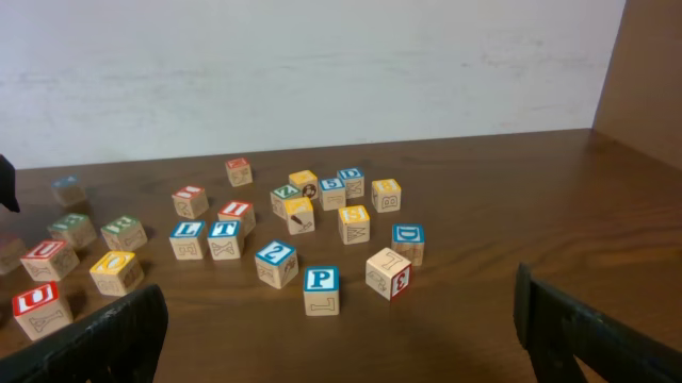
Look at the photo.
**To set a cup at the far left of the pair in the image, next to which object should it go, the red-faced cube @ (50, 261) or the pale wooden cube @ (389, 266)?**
The red-faced cube.

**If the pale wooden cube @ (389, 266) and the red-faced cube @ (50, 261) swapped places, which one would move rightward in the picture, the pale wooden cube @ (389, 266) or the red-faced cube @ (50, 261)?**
The red-faced cube.

